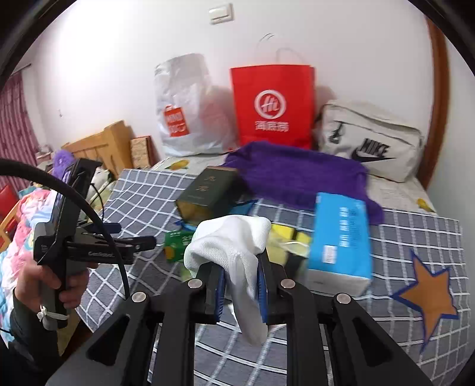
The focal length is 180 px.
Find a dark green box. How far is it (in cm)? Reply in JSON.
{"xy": [210, 197], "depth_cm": 30.5}
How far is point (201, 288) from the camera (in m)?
0.07
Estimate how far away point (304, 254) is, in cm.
23.9
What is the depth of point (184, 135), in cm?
51.3
